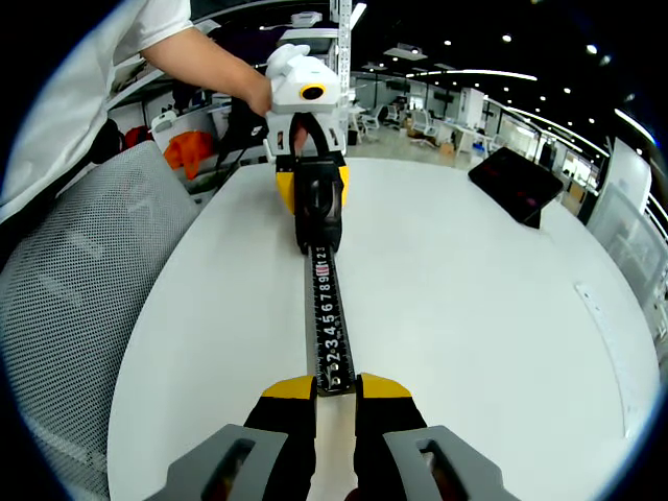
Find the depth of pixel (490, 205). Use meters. I'd estimate 0.338 meters.
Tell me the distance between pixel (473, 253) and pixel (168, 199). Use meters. About 0.421 meters, straight-line.
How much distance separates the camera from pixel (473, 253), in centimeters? Close to 23.0 centimeters.
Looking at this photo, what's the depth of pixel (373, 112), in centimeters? I'd say 445.7 centimeters.
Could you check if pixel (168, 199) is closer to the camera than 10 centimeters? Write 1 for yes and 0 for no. 0
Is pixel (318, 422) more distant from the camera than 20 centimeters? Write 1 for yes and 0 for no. 0
